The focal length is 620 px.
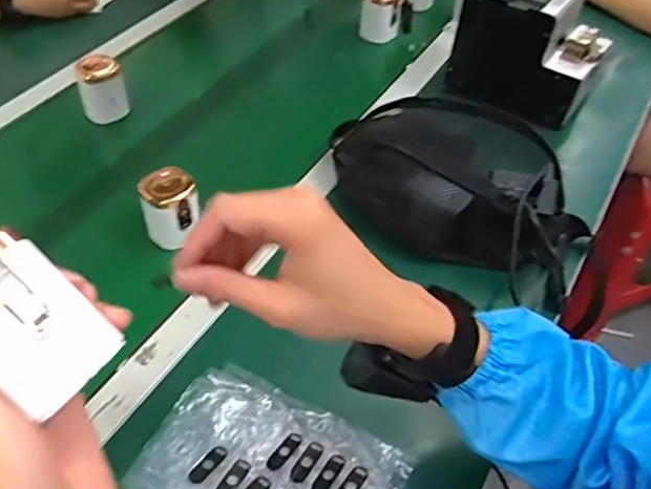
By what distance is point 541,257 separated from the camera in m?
0.662

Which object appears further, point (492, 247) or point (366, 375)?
point (492, 247)

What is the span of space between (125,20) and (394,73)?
47.7cm

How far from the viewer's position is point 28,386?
24.4 centimetres

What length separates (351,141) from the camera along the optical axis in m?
0.787

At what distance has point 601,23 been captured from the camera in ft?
3.706

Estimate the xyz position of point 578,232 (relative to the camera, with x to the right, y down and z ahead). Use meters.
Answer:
(0.288, -0.013, 0.724)

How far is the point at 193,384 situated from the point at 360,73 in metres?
0.712

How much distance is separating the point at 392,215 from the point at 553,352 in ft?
1.046

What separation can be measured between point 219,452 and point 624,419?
309 millimetres

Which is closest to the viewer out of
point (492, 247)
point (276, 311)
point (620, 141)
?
point (276, 311)

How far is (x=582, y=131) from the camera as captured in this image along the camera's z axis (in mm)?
855

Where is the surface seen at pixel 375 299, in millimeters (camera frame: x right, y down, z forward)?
(29, 33, 364)

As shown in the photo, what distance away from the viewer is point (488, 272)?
27.09 inches

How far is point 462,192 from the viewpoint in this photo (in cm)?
66.4

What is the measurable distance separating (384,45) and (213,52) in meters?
0.420

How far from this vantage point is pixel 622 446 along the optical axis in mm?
403

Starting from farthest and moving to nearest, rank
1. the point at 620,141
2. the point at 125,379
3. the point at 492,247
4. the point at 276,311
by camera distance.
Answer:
the point at 620,141, the point at 492,247, the point at 125,379, the point at 276,311

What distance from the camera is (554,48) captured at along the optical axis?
89.0 centimetres

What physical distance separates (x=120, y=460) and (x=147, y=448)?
2.5cm

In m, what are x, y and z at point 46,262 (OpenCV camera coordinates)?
(-0.124, 0.008, 0.267)

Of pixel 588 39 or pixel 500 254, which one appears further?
pixel 588 39

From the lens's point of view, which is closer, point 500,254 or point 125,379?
point 125,379
